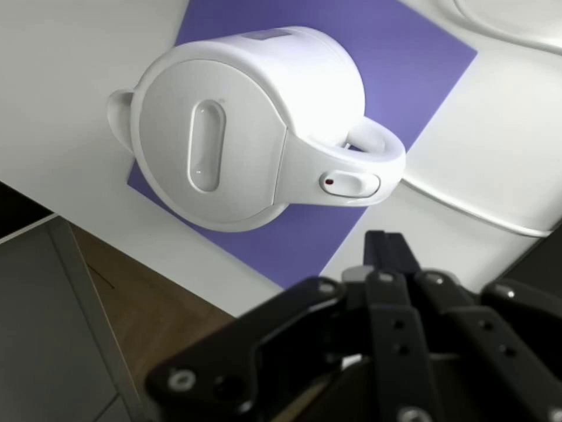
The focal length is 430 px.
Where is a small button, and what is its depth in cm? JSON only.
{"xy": [344, 183], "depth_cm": 26.0}
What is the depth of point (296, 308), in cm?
11.0
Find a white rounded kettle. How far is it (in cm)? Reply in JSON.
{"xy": [237, 119], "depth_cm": 25.5}
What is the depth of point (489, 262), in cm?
43.5
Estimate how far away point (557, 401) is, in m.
0.072
